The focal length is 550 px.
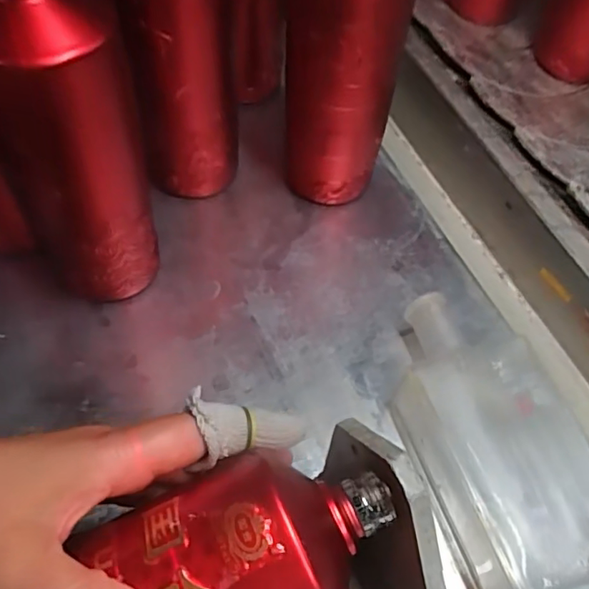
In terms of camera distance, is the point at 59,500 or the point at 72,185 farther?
the point at 72,185

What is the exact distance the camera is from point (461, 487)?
0.996 ft

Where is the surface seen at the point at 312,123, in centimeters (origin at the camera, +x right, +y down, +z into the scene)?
(1.4, -12.2, 45.2)

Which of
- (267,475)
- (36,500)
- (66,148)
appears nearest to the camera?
(36,500)

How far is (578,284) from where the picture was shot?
0.435 meters

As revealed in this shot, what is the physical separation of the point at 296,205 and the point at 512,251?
197mm

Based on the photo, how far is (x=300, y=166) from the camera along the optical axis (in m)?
0.486

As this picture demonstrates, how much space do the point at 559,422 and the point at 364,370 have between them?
137 mm

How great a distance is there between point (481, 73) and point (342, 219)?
228 millimetres

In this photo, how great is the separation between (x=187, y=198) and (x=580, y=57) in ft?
1.384

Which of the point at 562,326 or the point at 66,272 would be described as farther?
the point at 562,326

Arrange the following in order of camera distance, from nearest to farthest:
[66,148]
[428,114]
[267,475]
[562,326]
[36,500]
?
[36,500] < [267,475] < [66,148] < [562,326] < [428,114]

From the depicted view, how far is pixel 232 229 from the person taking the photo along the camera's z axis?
1.583ft

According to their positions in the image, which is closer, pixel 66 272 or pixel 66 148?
pixel 66 148

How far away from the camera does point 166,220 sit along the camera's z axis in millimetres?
492

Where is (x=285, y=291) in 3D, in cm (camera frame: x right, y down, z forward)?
(-0.7, 0.2, 44.9)

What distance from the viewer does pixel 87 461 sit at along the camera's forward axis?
201 millimetres

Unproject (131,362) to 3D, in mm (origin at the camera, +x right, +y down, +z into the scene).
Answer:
(-117, 52, 399)

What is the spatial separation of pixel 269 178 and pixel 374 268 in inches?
5.52

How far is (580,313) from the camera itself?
43.9cm

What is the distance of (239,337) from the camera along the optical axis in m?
0.417

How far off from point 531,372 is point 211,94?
0.299m

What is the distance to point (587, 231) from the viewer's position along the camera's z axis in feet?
1.501
